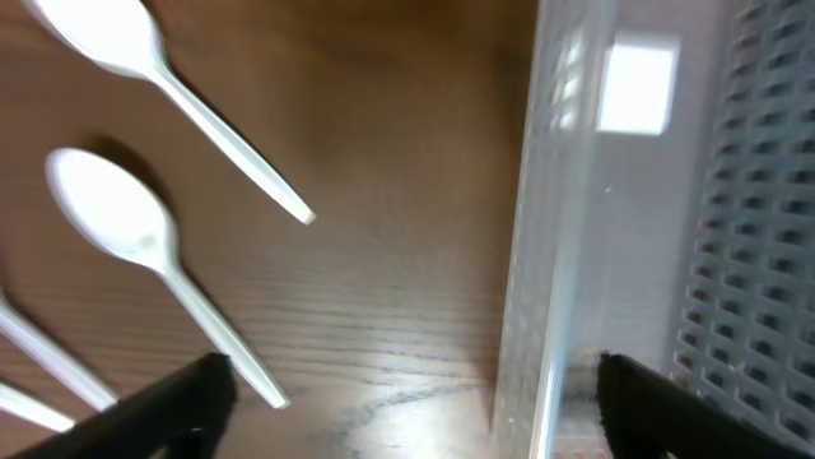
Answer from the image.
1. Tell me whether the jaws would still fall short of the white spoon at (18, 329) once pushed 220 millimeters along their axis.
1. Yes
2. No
2. No
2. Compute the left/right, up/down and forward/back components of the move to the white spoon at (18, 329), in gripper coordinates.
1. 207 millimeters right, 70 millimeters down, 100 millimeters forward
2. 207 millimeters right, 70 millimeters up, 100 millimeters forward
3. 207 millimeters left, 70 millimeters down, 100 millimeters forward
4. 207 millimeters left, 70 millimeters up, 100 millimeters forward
3. 207 millimeters left, 70 millimeters down, 100 millimeters forward
